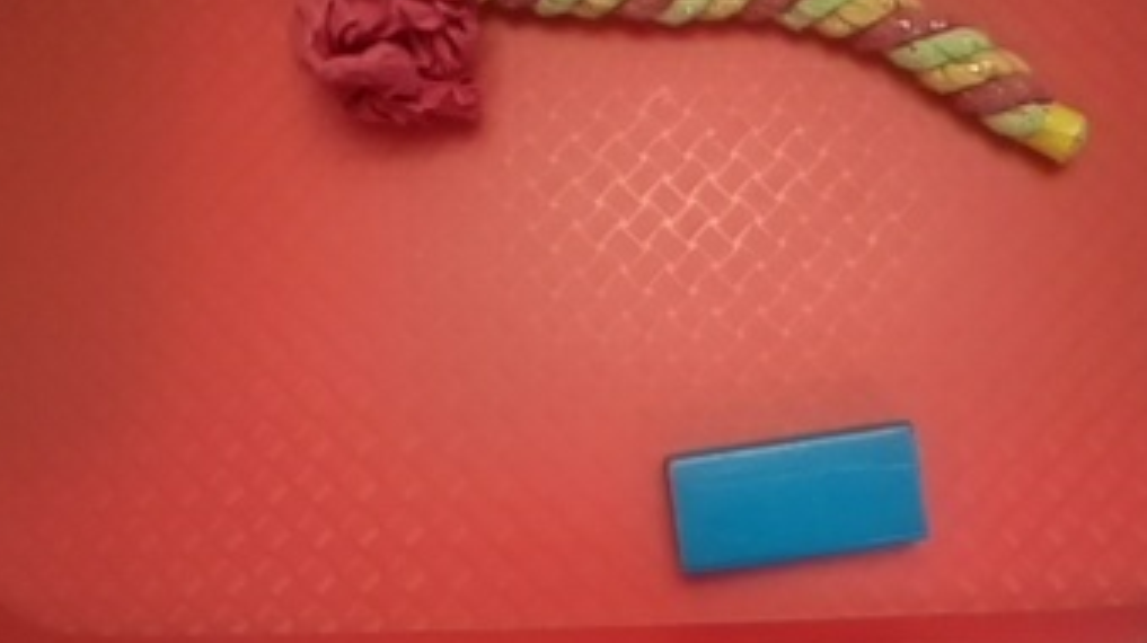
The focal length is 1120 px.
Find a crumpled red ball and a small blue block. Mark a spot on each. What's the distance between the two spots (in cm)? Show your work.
Crumpled red ball: pixel (394, 42), depth ≈ 25.8 cm
Small blue block: pixel (800, 499), depth ≈ 27.6 cm
Offset across the image ≈ 14.4 cm
Depth offset = 27.6 − 25.8 = 1.8 cm
Distance = √(offset across the image² + depth offset²) = √(14.4² + 1.8²) = 14.5 cm
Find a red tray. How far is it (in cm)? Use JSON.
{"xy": [688, 627], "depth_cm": 28.4}
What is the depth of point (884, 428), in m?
0.277
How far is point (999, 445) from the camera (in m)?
0.289
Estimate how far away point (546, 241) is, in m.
0.288
